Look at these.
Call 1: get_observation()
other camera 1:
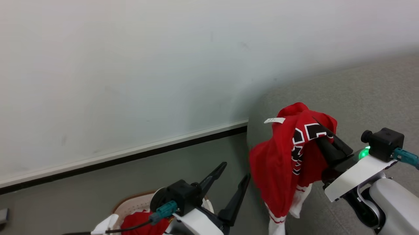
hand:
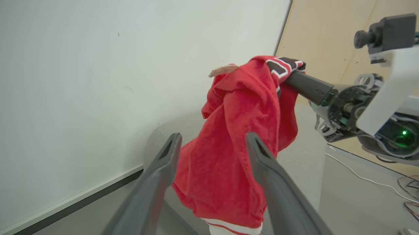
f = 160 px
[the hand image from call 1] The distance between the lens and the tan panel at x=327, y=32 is 108 centimeters.
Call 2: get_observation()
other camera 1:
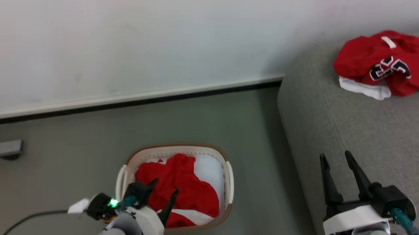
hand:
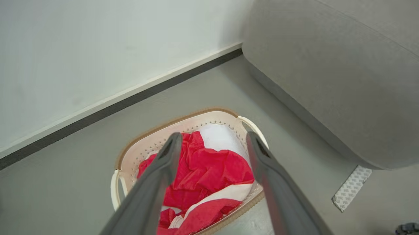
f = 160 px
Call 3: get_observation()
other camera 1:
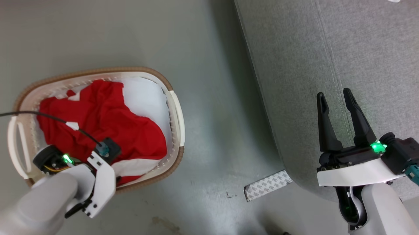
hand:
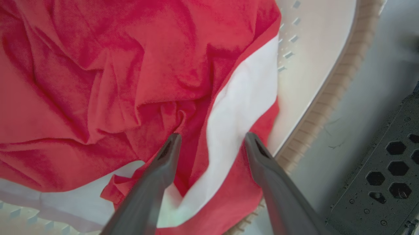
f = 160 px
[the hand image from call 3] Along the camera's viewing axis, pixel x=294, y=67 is 12 centimeters out.
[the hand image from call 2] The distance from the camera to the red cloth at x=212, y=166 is 38 centimeters.
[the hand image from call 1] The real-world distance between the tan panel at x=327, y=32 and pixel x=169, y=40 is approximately 112 centimeters.
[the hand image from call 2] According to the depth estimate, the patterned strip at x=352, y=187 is 43 centimeters from the camera.
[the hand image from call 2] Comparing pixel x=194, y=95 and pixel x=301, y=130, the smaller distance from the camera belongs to pixel x=301, y=130.
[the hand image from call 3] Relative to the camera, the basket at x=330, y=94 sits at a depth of 9 centimeters.
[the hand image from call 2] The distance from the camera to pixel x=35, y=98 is 39 centimeters.
